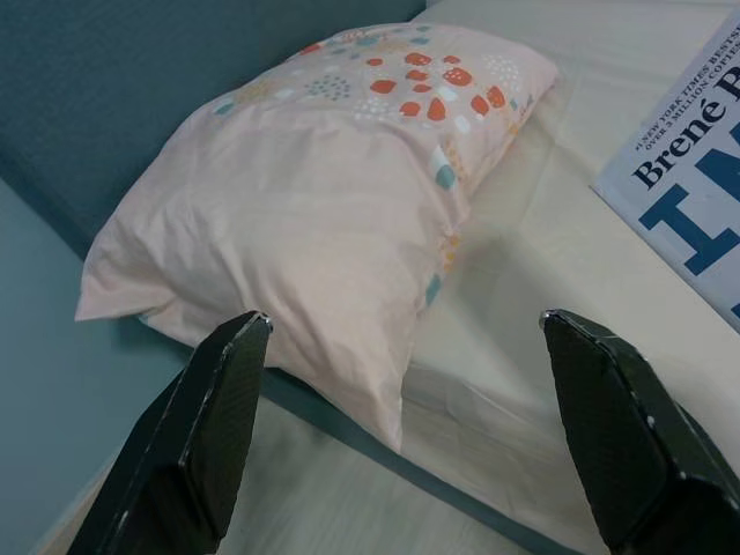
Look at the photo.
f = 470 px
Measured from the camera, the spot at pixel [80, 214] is 0.514 m away.
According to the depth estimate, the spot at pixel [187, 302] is 0.519 m from the camera.
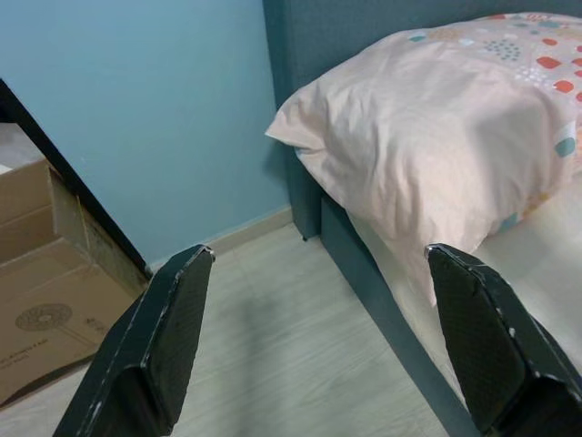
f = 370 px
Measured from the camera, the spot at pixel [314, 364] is 0.843 m away.
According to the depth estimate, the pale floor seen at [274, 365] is 0.849 m from the camera.
